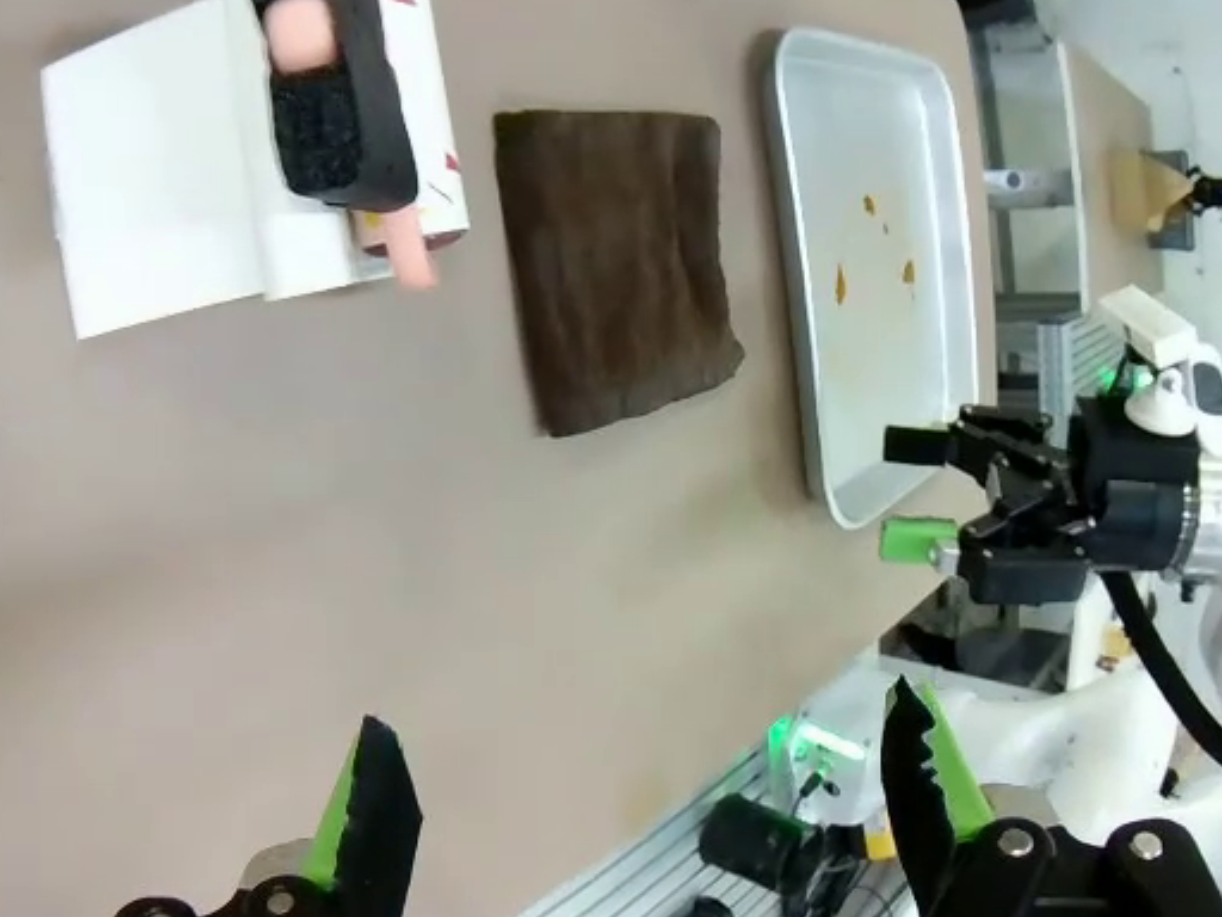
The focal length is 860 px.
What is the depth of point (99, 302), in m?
0.26
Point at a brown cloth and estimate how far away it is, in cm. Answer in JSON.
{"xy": [609, 197], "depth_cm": 43.3}
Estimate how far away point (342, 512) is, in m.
0.35
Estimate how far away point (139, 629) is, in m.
0.30
